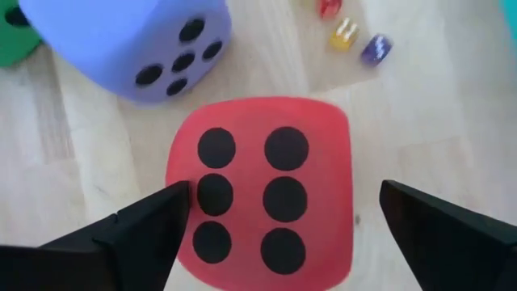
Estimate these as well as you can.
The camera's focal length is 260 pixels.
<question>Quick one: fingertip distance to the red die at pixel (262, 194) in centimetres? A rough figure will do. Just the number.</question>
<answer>1</answer>
